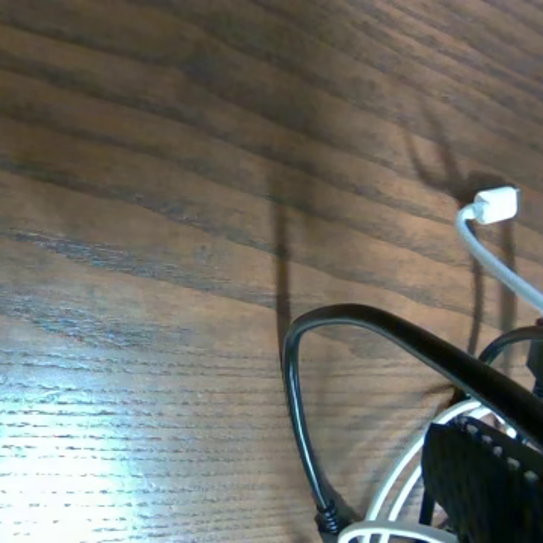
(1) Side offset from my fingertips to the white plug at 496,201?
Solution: right by 0.093 metres
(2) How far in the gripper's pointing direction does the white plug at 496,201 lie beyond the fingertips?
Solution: 0.079 metres
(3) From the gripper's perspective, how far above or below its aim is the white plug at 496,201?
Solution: up by 0.024 metres
